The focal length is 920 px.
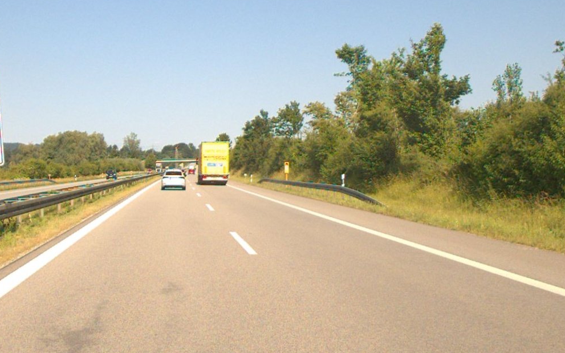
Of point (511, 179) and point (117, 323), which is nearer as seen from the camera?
point (117, 323)

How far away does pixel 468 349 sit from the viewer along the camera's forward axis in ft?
26.4

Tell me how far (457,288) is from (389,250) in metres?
5.63

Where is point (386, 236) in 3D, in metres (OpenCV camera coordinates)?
(2.37, 1.31, 21.59)

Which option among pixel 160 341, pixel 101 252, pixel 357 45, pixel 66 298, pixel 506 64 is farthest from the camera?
pixel 357 45

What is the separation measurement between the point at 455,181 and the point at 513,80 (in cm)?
955

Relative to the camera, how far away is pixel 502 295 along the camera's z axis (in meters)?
11.6

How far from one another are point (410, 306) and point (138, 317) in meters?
3.13

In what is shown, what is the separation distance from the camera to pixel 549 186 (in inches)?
1225

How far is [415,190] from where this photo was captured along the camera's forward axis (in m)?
46.6

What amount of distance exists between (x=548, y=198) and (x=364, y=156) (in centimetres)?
3184

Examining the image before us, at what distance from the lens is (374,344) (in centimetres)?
824

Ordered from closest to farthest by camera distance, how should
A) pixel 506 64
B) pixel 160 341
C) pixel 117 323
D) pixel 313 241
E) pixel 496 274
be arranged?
pixel 160 341
pixel 117 323
pixel 496 274
pixel 313 241
pixel 506 64

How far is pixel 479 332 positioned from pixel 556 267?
680 cm

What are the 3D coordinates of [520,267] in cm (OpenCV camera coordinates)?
(375, 137, 1503)

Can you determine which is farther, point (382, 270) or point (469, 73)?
point (469, 73)

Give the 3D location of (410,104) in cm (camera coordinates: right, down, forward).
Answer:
(662, -360, 4874)

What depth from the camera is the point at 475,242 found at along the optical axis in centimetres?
2034

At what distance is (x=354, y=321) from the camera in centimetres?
938

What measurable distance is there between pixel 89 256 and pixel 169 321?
6.96 m

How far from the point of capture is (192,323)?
9.04 metres

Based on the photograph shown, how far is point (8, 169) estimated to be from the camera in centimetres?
1823

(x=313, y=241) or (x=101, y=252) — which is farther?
(x=313, y=241)
